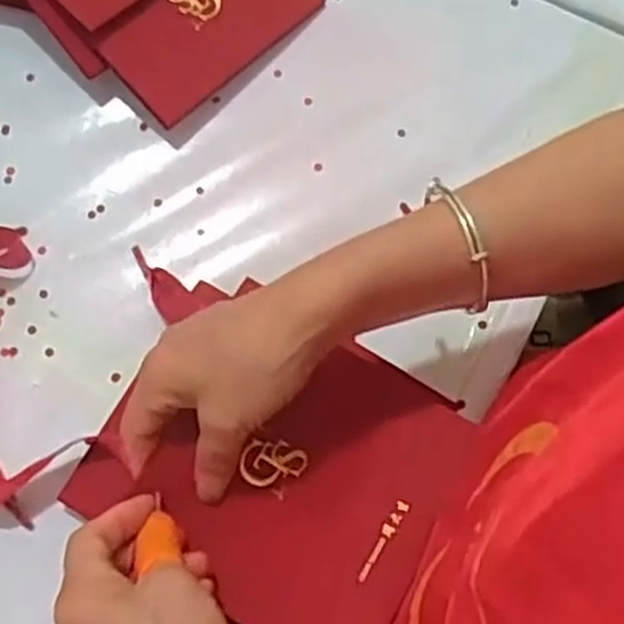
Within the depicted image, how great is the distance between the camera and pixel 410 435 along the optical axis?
1.363ft

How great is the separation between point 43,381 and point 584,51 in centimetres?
39.3

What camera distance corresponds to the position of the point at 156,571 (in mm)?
333

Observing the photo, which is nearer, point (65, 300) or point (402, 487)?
point (402, 487)

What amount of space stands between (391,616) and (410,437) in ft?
0.274

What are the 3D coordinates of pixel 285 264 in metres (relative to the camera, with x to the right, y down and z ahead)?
(-0.016, -0.029, 0.483)

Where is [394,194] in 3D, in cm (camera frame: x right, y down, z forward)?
(5.0, -7.2, 50.1)

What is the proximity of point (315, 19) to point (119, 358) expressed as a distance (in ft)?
0.823

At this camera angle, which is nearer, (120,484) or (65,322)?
(120,484)

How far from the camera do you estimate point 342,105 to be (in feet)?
1.684

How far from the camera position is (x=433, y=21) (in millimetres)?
532

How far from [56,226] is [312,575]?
0.816ft

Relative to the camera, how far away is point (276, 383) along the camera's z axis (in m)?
0.351

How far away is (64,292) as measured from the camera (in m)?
0.477

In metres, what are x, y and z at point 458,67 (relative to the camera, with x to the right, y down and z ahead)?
(0.095, -0.159, 0.526)

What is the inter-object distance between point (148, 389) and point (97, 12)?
0.805 ft

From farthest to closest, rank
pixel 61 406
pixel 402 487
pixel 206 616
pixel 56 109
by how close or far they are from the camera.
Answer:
pixel 56 109 > pixel 61 406 > pixel 402 487 > pixel 206 616

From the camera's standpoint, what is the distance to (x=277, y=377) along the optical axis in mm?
351

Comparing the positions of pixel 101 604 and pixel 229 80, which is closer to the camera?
pixel 101 604

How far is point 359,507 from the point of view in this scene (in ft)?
1.349

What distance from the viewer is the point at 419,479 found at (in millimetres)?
411

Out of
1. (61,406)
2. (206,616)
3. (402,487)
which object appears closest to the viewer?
(206,616)

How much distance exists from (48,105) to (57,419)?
19.8 centimetres
